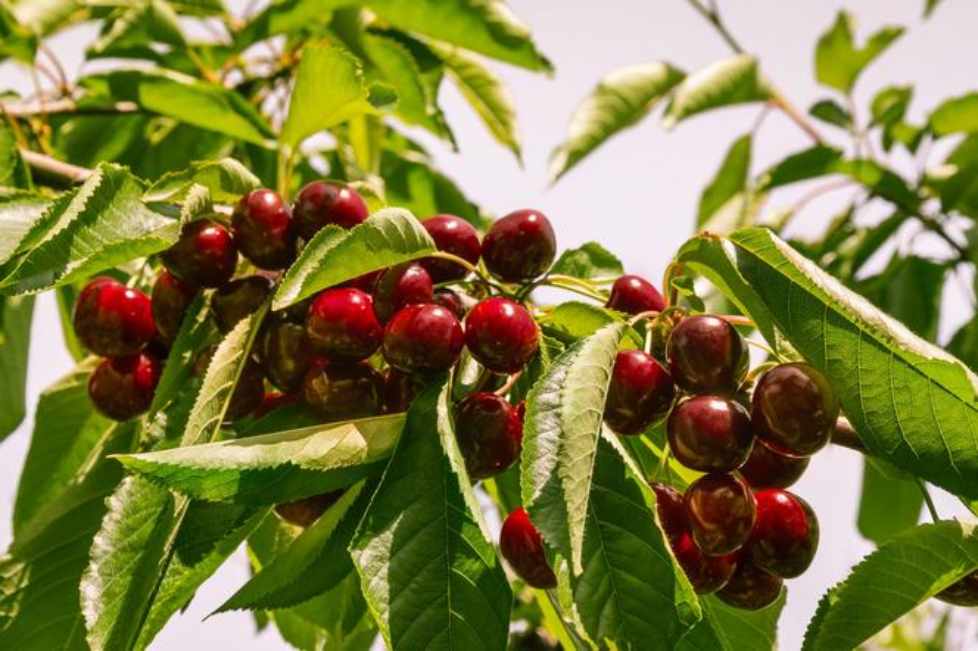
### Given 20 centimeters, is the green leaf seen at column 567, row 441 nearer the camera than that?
no

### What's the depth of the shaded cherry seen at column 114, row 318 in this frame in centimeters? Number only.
54.4

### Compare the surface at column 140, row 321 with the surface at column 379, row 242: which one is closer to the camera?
surface at column 379, row 242

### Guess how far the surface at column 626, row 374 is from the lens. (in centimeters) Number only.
45.9

